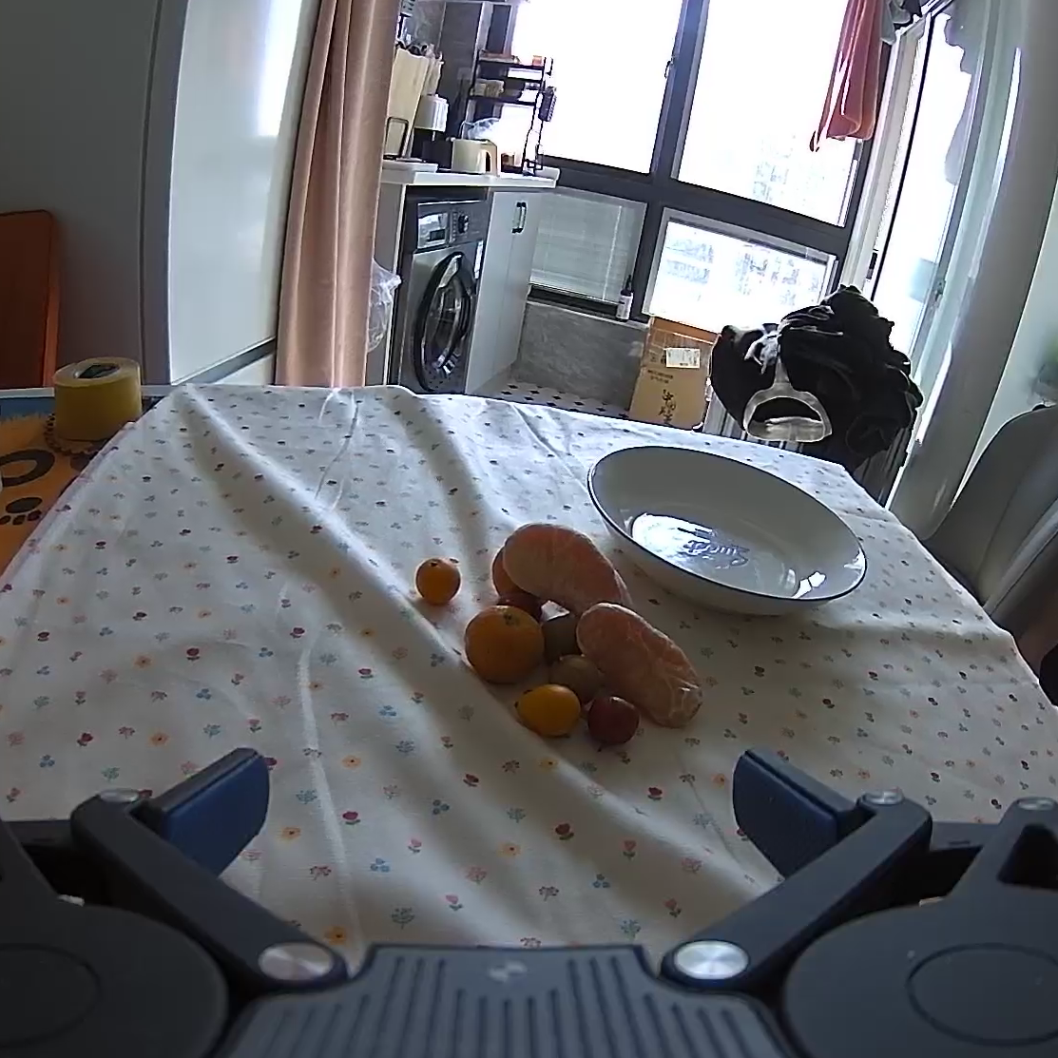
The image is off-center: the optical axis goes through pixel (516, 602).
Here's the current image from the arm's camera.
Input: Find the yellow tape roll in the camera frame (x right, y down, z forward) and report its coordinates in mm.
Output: (-334, -156, 496)
